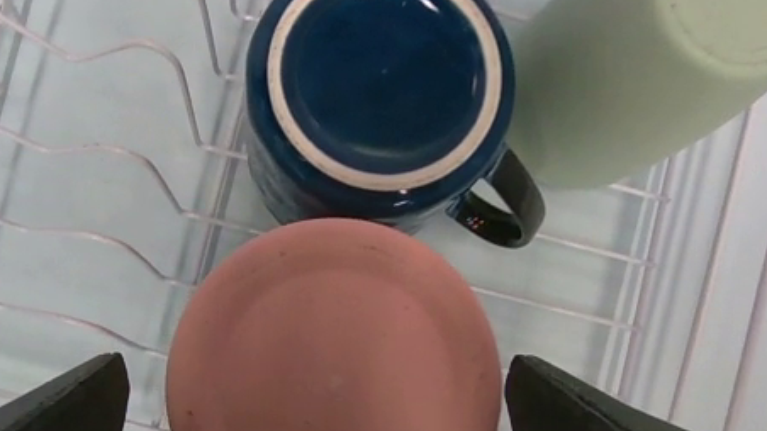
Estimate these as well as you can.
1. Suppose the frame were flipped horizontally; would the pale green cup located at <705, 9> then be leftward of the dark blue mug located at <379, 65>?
Yes
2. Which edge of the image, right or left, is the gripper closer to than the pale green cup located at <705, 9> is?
Left
